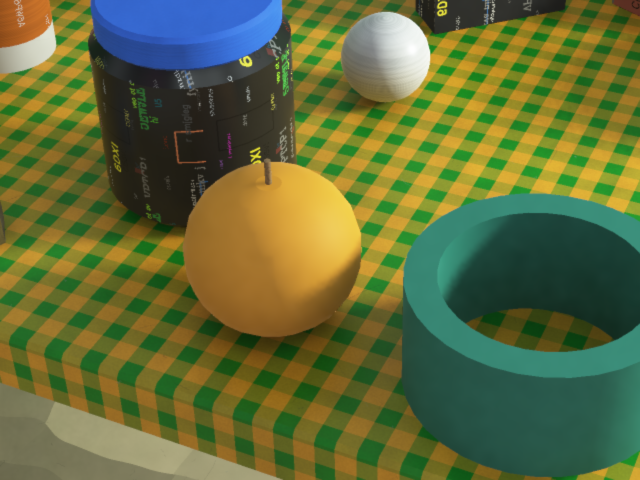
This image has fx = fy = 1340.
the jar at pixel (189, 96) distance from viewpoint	53.1cm
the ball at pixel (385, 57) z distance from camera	62.5cm
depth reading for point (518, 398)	44.4cm
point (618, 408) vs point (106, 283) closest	point (618, 408)
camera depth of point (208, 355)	51.8cm
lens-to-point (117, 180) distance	57.8cm
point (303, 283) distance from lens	48.8cm
